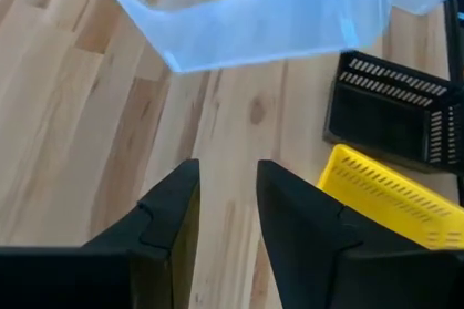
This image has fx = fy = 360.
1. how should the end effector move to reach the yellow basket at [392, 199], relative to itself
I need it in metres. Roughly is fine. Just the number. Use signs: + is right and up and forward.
[+0.20, -0.17, +0.24]
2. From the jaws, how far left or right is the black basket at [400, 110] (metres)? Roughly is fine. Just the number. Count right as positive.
+0.24
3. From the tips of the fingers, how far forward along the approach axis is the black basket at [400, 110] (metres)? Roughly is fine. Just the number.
0.33
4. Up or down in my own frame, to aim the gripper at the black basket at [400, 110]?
down
